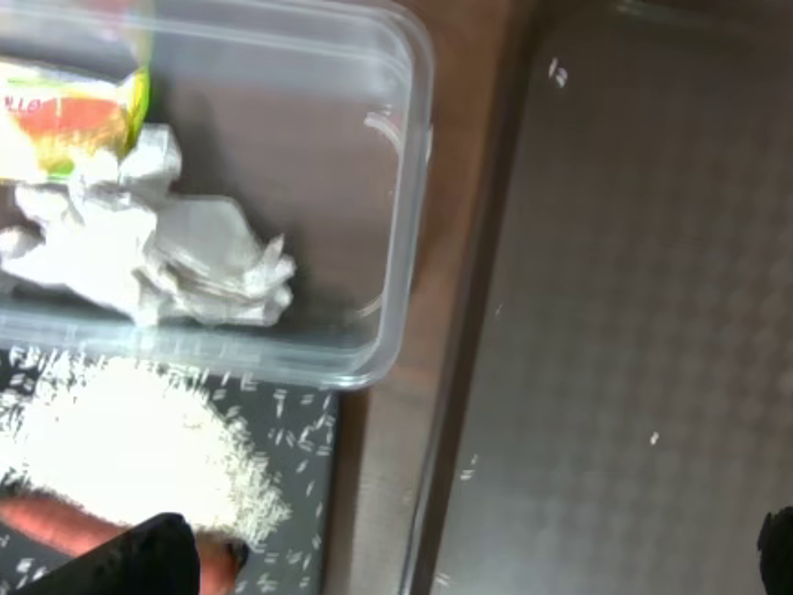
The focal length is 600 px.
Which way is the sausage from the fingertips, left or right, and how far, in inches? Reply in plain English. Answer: Around 8.8 in to the left.
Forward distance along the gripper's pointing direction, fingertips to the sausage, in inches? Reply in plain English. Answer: I'd say 6.4 in.
